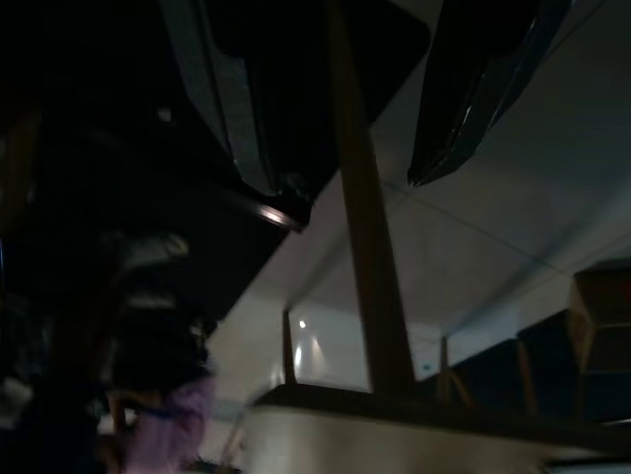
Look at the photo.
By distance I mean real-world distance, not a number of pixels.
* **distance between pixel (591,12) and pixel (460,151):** 36.9 inches
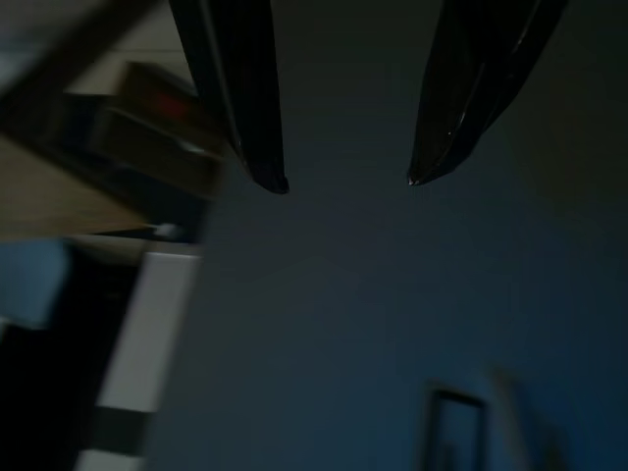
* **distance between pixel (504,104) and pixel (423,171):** 1.2 inches
